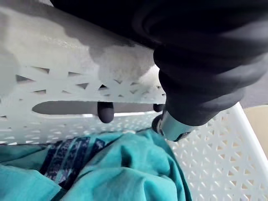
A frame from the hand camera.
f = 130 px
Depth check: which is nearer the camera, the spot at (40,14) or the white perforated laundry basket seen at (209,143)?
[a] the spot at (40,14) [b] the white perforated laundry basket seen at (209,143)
a

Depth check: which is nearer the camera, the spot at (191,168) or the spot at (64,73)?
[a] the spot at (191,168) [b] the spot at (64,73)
b

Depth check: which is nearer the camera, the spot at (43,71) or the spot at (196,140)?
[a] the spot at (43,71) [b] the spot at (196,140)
a

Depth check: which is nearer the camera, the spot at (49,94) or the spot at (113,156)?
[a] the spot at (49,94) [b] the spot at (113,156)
a

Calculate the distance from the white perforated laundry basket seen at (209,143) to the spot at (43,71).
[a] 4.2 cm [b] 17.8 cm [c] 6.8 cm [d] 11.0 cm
b

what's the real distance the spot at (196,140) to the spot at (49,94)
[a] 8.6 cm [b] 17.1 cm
b

